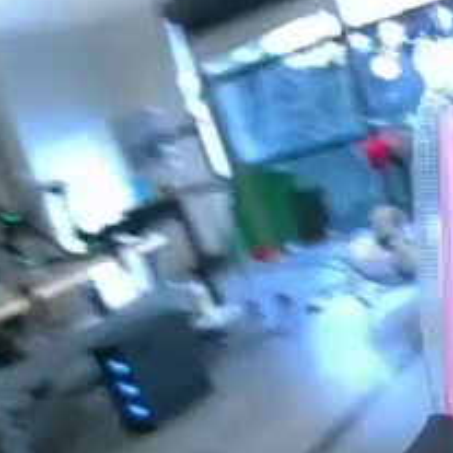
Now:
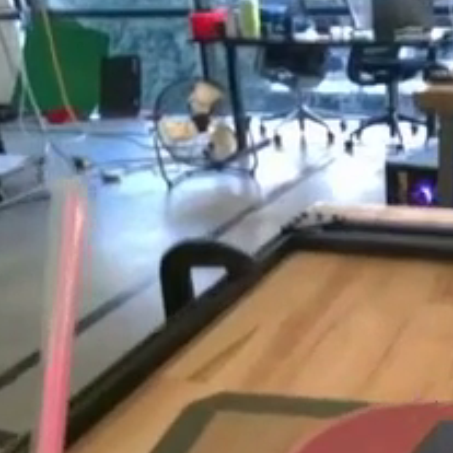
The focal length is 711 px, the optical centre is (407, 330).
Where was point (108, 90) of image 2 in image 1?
[302, 223]
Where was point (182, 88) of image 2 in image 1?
[364, 208]
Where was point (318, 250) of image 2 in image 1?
out of view
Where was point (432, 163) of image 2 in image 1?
out of view
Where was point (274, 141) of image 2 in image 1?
out of view
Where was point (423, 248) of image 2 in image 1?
out of view
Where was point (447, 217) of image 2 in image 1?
out of view
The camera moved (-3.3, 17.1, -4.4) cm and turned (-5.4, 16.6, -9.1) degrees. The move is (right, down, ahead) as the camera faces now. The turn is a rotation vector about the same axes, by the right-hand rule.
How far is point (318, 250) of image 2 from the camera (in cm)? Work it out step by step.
Same point in image 1: out of view, so can't triangulate
Estimated depth ≈ 83.7 cm
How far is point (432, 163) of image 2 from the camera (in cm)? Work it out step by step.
Same point in image 1: out of view, so can't triangulate
Estimated depth ≈ 265.3 cm
